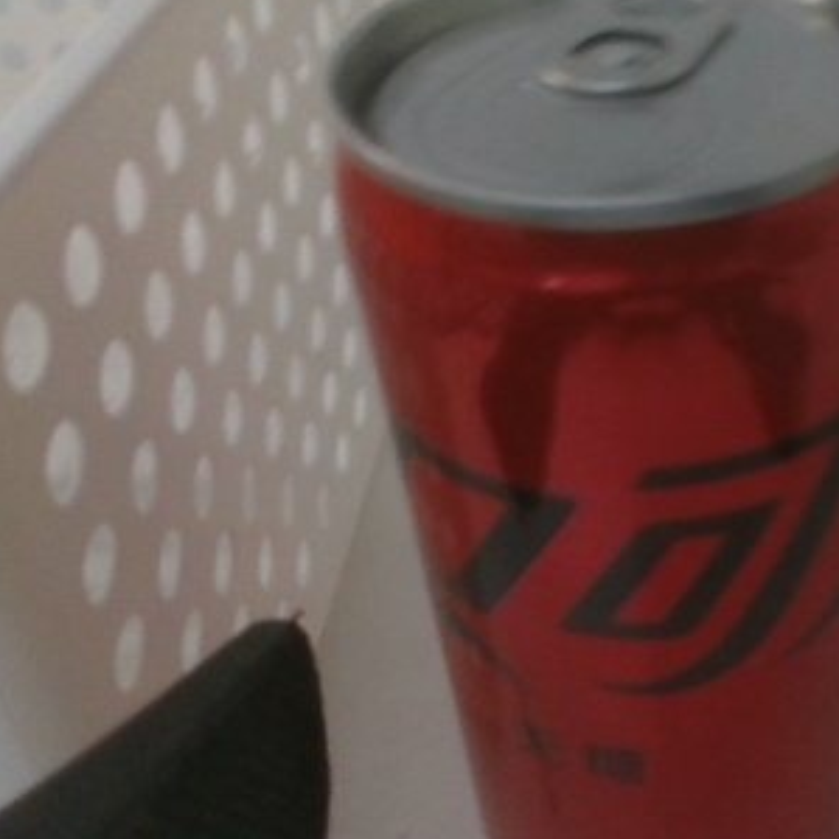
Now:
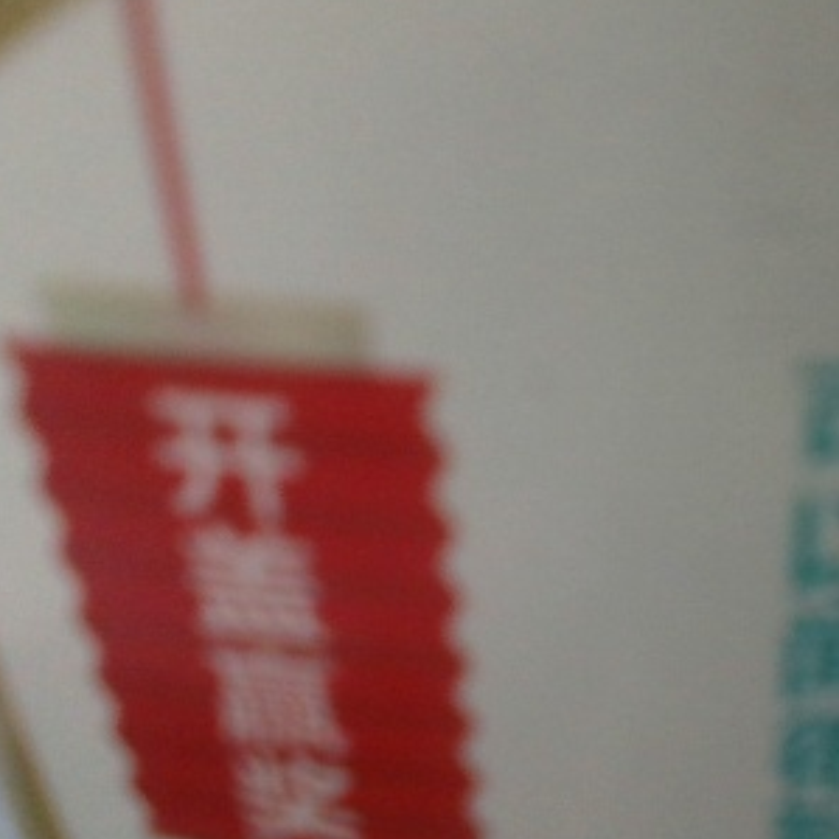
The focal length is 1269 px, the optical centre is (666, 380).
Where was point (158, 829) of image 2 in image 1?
on the gripper
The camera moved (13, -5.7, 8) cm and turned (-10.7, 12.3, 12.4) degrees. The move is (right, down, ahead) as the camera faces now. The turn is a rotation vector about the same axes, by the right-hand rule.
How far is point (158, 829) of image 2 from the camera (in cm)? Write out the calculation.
In image 1: it moves with the camera, so can't triangulate
Depth by eye ≈ 8.2 cm
